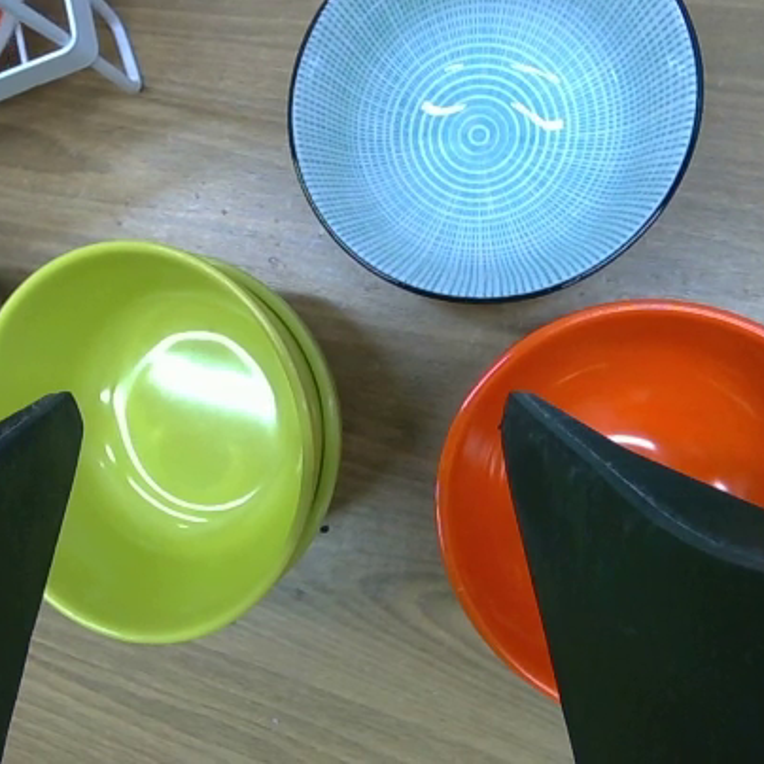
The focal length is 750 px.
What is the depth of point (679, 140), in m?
0.193
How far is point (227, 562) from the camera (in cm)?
22.8
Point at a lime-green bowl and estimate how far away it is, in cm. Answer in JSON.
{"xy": [201, 456], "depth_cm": 24.8}
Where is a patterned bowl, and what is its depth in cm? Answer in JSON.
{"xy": [498, 78], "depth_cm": 24.5}
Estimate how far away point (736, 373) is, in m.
0.204
